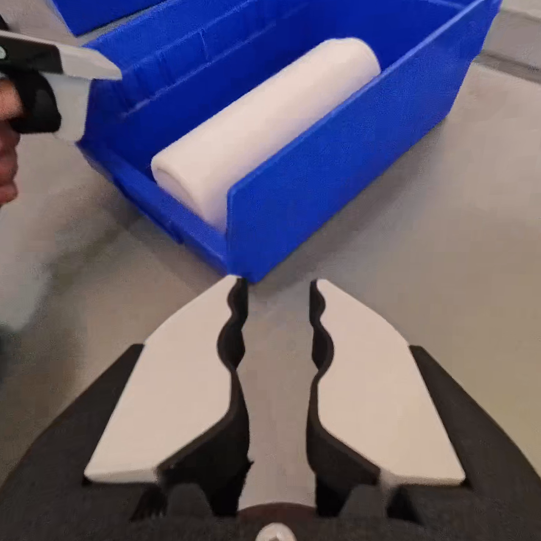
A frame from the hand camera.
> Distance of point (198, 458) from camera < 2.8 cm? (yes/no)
No.
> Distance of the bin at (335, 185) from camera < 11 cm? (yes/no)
No.
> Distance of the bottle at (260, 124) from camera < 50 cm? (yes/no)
Yes.
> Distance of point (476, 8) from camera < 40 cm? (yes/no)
Yes.
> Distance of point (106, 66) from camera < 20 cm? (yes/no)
No.
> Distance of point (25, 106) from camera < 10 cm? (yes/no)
No.
